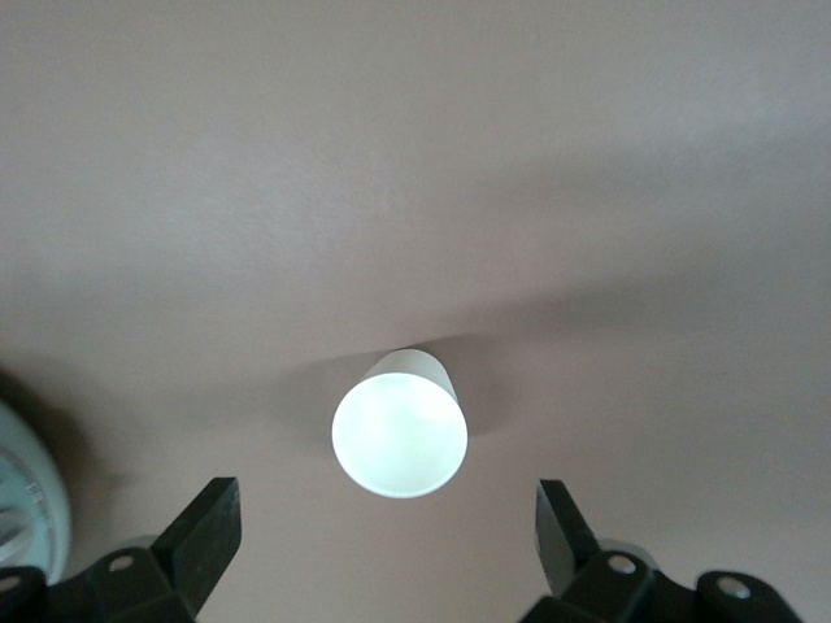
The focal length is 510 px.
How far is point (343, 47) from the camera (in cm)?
31.4
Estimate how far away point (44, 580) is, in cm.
10.5
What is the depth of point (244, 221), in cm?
34.2
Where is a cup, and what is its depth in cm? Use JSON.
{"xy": [400, 435], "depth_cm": 29.3}
